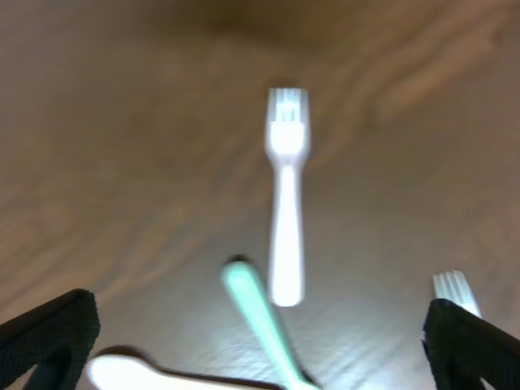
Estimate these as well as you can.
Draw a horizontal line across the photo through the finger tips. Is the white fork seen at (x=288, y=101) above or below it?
In the photo, the white fork seen at (x=288, y=101) is above the finger tips.
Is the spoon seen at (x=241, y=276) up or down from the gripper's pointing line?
It's down.
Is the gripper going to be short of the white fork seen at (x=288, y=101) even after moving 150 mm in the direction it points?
Yes.
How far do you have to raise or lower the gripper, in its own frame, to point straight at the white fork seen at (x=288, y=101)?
Move the gripper 0.026 m up.
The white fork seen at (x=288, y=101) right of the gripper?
Yes.
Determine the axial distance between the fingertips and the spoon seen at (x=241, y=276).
Roughly 0.147 m.
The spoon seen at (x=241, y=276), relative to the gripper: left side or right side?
Going by the photo, left.
